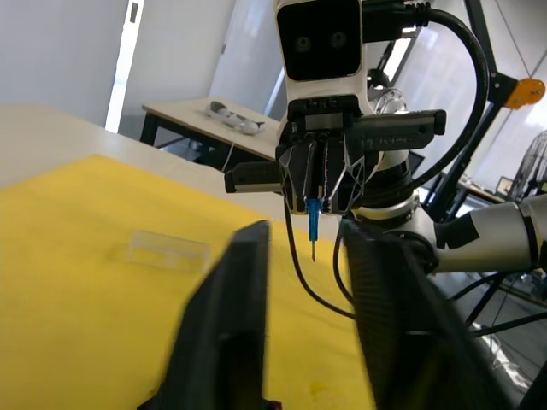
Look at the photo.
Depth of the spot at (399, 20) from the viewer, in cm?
16.9 cm.

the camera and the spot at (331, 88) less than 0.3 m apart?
Yes.

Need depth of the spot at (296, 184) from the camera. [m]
0.131 m.

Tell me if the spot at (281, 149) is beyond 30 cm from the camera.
No.

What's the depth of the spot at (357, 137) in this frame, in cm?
17.2 cm.

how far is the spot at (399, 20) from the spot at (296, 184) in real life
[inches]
4.3 in.

